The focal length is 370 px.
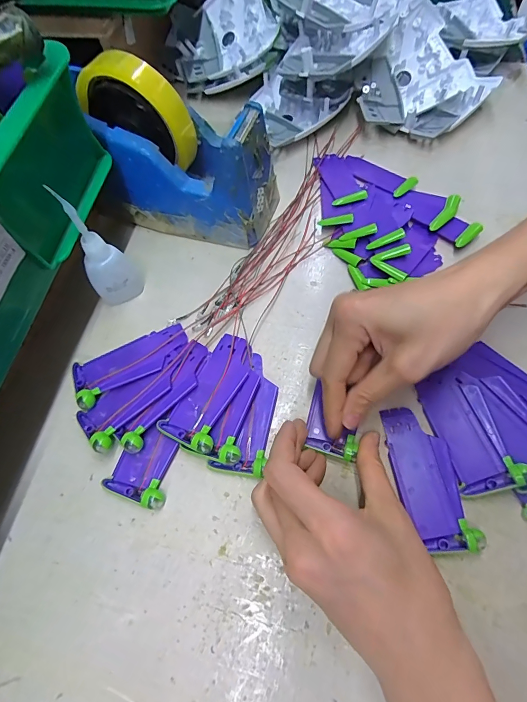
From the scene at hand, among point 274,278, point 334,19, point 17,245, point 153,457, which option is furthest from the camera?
point 334,19

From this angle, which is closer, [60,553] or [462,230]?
[60,553]

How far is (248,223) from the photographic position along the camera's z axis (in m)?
0.308

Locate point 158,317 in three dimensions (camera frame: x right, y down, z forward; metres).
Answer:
(-0.088, -0.028, 0.308)

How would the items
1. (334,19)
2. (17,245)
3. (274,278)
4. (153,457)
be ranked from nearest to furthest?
(17,245) → (153,457) → (274,278) → (334,19)

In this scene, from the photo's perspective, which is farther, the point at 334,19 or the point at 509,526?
the point at 334,19

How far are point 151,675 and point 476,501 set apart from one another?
0.717 feet

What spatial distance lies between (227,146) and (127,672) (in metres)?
0.333

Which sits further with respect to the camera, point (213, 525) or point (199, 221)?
point (199, 221)

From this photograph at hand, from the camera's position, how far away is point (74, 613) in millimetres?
221

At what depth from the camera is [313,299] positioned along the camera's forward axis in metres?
0.309

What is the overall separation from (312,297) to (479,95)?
28.2 cm

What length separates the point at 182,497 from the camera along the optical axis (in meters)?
0.248

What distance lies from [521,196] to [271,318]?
0.865 feet

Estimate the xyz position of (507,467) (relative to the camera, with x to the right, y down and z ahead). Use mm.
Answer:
(151, 72, 228)

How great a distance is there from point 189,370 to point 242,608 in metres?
0.156

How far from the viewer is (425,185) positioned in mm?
349

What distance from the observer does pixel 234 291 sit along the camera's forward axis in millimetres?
311

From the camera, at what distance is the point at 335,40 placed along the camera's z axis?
1.263 ft

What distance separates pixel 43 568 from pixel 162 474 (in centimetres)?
9.1

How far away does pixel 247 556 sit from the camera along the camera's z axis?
230 millimetres

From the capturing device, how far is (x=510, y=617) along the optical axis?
0.209 m

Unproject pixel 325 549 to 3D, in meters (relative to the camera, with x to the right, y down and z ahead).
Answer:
(0.029, 0.095, 0.176)
